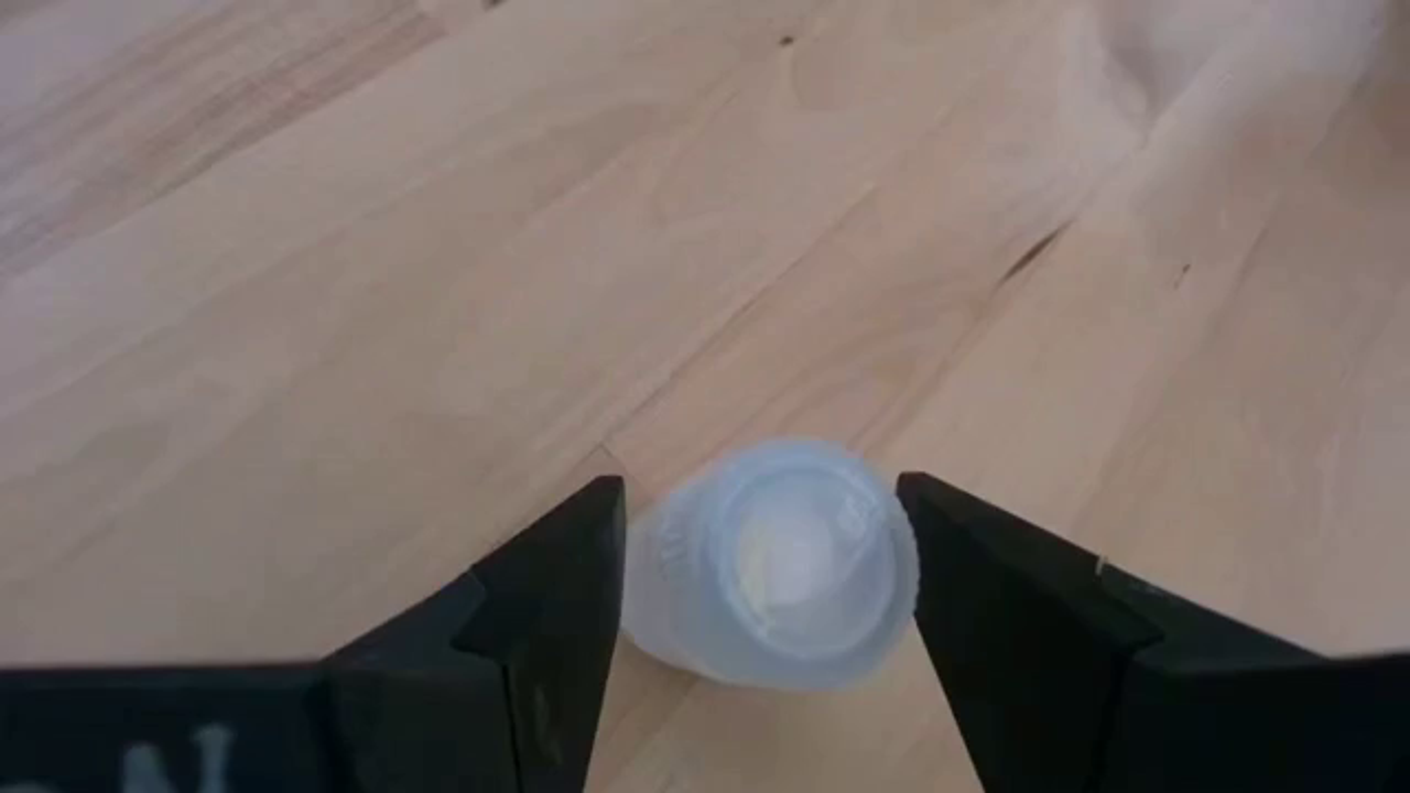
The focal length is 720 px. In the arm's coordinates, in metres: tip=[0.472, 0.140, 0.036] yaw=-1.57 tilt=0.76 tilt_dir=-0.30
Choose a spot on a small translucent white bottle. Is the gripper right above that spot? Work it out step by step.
Small translucent white bottle: at (765, 560)
Going straight down, the gripper lands at: (773, 512)
Error right in the picture ≈ -0.007 m
Error up in the picture ≈ -0.009 m
Picture right, in the arm's axes = (cos(yaw), sin(yaw)) = (cos(-1.57), sin(-1.57)) = (0.001, -1.000)
Picture up, in the arm's axes = (-sin(yaw), cos(yaw)) = (1.000, 0.001)
Move = error right × picture right + error up × picture up = -0.007 × (0.001, -1.000) + (-0.009) × (1.000, 0.001) = (-0.009, 0.007) m
Goal = tip + move = (0.472, 0.140) + (-0.009, 0.007) = (0.463, 0.147) m
Distance to move = √((-0.009)² + 0.007²) = 0.011 m
Lined up (within 0.02 m)? 0.011 < 0.02, so yes
